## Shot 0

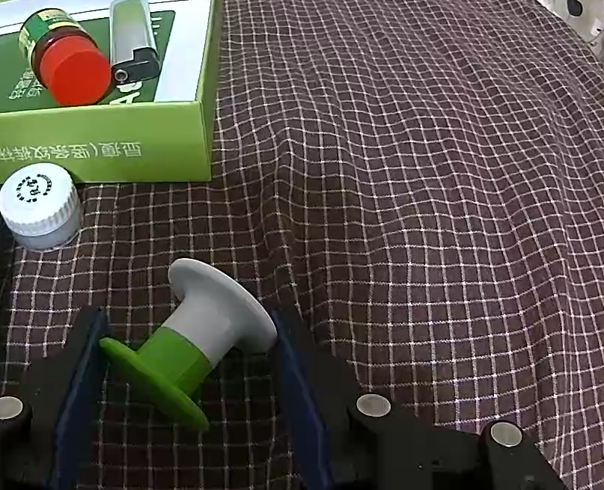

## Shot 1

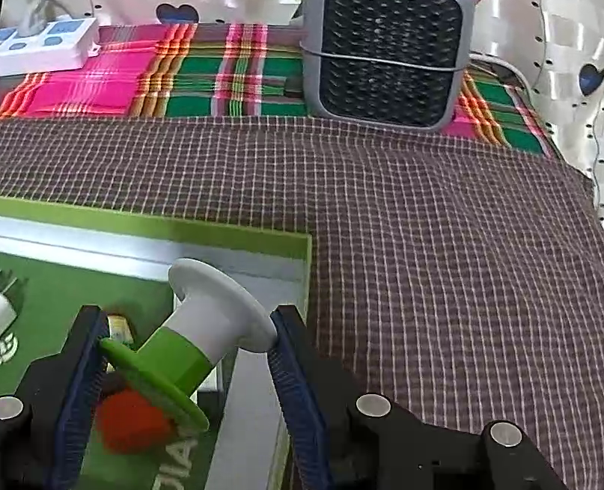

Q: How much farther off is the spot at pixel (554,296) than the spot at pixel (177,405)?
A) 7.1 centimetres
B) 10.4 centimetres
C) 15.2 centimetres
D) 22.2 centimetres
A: C)
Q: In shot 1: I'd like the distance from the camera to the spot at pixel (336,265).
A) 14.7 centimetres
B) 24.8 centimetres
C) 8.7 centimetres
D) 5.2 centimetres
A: B)
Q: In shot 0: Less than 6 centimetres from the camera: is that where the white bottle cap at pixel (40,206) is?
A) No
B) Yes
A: A)
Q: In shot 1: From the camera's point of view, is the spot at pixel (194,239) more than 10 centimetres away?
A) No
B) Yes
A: B)
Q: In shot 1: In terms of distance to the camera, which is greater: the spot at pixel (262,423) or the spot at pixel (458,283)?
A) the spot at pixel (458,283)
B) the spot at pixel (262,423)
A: A)
